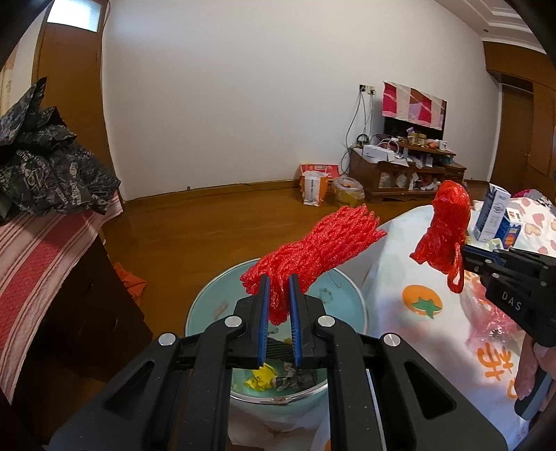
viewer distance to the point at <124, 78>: 117.9 cm
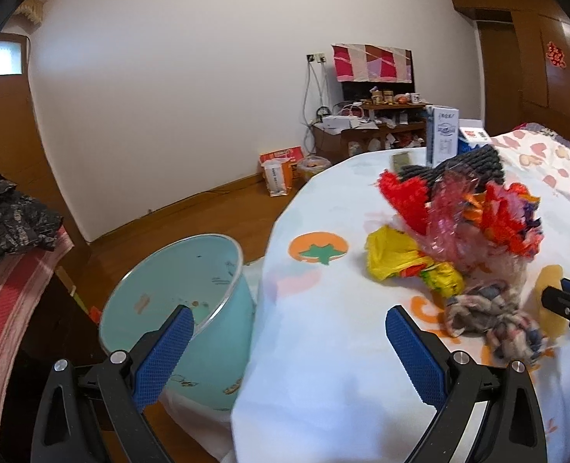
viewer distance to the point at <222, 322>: 20.8 cm
